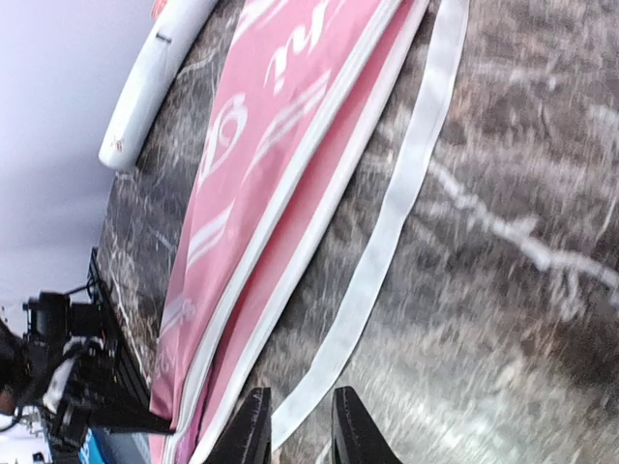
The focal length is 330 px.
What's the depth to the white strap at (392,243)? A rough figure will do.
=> 173 mm
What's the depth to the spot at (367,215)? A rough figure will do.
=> 187 mm
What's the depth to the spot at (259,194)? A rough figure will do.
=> 212 mm
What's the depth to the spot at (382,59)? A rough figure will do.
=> 175 mm
